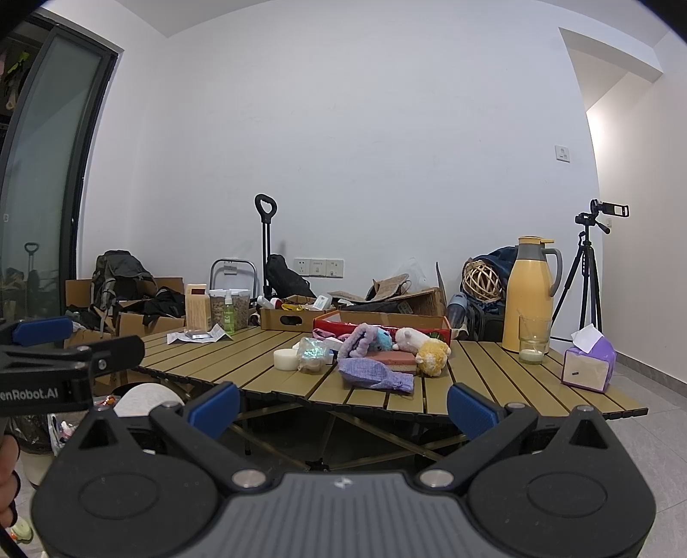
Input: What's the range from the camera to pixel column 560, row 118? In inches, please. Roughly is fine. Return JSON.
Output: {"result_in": 47}
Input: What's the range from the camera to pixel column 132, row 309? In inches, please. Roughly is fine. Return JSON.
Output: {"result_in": 47}
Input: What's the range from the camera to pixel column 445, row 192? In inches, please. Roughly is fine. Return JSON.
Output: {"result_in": 55}
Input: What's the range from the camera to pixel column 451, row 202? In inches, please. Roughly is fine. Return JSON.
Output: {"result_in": 55}
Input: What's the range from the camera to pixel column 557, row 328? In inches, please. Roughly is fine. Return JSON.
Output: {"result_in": 53}
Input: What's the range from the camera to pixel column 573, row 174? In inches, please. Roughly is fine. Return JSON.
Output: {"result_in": 49}
